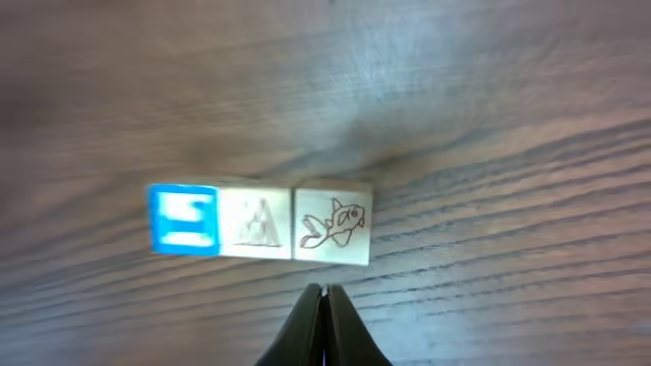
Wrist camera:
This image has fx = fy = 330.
### Splitting the photo down the middle, which half would be wrong to throw away if the blue block near (184, 204) is needed, left or right?
left

### If the blue block near (184, 204) and the pale block near (333, 202) are sorted by x with reverse=False, which ends up last, the pale block near (333, 202) or the blue block near (184, 204)?
the pale block

